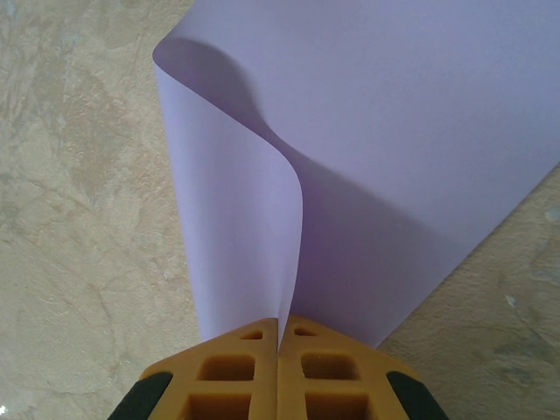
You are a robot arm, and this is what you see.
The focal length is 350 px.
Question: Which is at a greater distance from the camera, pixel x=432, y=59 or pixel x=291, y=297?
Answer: pixel x=291, y=297

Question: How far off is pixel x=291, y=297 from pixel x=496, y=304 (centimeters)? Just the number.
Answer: 4.7

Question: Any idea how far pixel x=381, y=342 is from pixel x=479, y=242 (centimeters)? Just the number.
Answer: 3.2

